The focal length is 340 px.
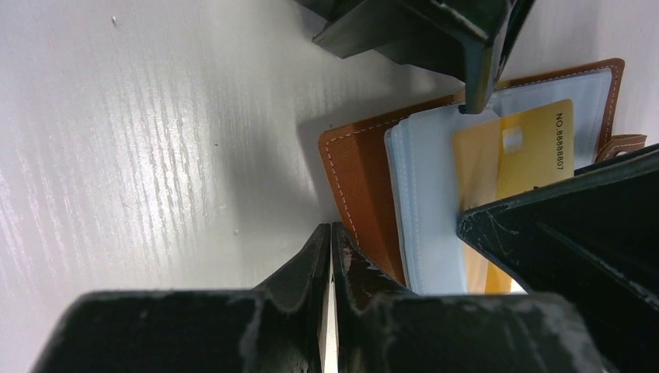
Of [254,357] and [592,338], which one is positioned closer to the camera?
[254,357]

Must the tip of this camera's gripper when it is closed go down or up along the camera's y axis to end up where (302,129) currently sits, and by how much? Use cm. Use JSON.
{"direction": "up", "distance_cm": 4.2}

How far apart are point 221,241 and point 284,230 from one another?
0.084ft

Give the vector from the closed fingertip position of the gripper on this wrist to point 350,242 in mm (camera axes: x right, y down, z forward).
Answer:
(7, 1, -33)

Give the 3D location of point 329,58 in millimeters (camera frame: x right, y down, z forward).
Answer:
(-2, -49, 128)

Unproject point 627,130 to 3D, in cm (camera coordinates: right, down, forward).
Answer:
(15.3, -3.0, 17.3)

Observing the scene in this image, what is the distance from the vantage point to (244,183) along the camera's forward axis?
132 millimetres

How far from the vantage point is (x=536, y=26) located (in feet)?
0.47

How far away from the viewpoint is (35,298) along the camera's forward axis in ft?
0.41

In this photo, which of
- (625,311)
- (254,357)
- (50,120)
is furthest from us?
(50,120)

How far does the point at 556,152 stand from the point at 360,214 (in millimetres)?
88

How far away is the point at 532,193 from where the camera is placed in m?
0.11

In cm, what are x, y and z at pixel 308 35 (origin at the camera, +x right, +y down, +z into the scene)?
(-1.0, -5.6, 12.4)

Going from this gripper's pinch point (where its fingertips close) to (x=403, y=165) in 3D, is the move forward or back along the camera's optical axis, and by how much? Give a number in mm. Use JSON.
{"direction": "back", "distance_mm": 28}

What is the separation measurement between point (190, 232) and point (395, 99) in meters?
0.10

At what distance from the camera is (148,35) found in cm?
11.1

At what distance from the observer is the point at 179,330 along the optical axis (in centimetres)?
3.1

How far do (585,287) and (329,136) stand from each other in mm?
97

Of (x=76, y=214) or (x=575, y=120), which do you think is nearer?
(x=76, y=214)

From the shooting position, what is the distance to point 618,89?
16.4 cm

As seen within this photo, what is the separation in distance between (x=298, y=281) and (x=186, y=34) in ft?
0.30

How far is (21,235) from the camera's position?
118 millimetres

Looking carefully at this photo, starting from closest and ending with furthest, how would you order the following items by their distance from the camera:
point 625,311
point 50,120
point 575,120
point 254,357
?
1. point 254,357
2. point 625,311
3. point 50,120
4. point 575,120

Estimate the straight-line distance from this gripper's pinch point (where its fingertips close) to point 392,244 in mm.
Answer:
28

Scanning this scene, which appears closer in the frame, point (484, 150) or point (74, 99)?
point (74, 99)

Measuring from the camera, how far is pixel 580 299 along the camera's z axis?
0.10m
